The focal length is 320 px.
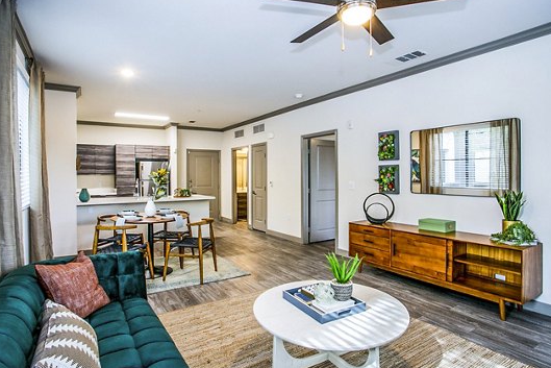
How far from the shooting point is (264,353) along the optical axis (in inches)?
97.4

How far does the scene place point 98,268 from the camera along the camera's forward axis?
242cm

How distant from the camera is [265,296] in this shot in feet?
7.63

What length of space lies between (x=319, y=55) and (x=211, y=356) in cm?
325

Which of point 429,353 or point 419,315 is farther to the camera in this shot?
point 419,315

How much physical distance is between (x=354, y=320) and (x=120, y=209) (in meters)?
4.79

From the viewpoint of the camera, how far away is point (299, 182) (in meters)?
6.31

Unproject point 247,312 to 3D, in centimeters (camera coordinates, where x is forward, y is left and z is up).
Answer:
(320, 28, -126)

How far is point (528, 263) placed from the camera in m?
2.98

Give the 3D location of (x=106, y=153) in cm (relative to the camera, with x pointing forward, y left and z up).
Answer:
(808, 426, 76)

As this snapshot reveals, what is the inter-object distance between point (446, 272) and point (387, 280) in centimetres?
81

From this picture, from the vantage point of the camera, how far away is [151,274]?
13.5 ft

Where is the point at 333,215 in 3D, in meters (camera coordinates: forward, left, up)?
(6.61, -1.18, -0.63)

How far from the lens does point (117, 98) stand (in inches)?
226

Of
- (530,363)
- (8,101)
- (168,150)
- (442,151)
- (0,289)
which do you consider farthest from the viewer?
(168,150)

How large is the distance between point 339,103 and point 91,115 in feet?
18.2

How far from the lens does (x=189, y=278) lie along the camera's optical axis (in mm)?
4176

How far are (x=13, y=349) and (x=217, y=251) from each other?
4.47m

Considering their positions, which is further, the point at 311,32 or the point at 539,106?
the point at 539,106

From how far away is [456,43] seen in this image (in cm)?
345

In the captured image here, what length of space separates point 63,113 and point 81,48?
1762mm

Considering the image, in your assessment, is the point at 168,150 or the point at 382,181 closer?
the point at 382,181

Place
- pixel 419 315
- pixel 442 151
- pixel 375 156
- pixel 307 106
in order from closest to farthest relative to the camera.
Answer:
pixel 419 315
pixel 442 151
pixel 375 156
pixel 307 106
